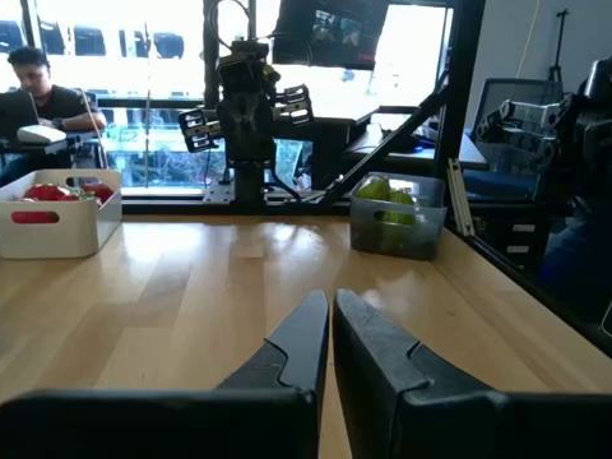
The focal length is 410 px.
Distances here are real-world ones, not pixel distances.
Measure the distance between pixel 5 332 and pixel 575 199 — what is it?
38.31 inches

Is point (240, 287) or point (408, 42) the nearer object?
point (240, 287)

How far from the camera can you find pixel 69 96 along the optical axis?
99.18 inches

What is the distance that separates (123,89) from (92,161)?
89.5 centimetres

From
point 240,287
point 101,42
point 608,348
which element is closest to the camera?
point 608,348

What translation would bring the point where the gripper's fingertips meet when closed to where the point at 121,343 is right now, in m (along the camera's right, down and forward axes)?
(-0.183, 0.089, 0.278)

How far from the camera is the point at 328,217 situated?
77.6 centimetres

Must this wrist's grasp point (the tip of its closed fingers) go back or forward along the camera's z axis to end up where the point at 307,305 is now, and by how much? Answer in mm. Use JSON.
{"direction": "back", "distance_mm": 21}

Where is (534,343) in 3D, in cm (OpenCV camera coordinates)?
(23.2, 11.6, 42.1)

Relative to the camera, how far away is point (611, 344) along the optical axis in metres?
0.405

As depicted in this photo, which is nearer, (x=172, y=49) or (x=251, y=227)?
(x=251, y=227)

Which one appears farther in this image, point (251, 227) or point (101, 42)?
point (101, 42)

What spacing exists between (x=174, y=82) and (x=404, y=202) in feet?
10.360

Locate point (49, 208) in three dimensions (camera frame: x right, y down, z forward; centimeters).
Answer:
(-33.5, -2.7, 52.5)

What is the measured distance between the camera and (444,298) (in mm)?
504

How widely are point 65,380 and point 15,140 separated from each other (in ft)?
7.085

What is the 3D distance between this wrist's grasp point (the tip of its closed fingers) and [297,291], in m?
0.397

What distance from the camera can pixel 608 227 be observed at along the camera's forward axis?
54.3 cm

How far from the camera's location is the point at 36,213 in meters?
0.524

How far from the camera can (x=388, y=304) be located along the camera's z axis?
486mm

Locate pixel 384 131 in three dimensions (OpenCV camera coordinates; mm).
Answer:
(241, -301, 1283)

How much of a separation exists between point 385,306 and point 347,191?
1.193ft

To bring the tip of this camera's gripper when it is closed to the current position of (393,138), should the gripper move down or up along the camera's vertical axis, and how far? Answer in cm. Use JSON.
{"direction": "up", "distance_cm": 18.8}

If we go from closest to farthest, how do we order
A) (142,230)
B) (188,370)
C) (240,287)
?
(188,370) → (240,287) → (142,230)

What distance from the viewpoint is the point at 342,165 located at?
3.685 ft

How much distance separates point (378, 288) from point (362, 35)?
1059 mm

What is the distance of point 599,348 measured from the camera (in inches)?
16.40
